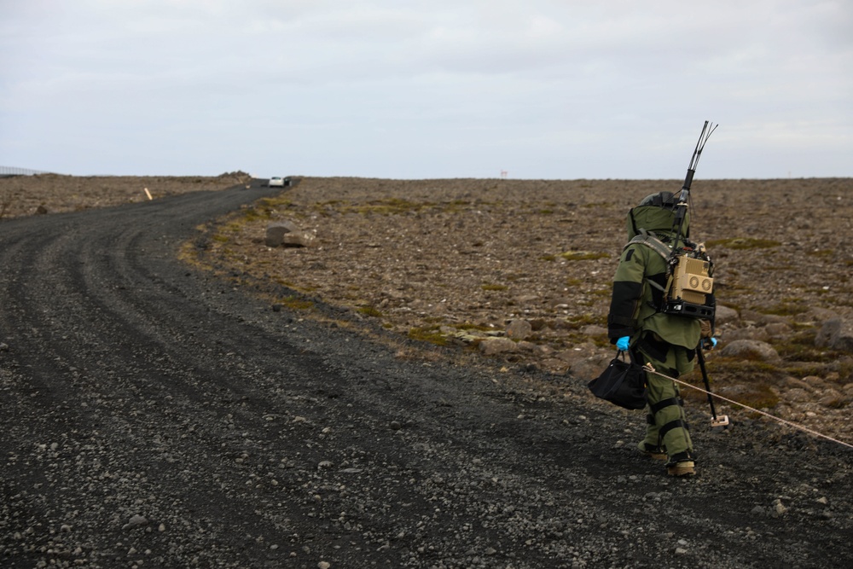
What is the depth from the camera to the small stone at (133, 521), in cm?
586.3
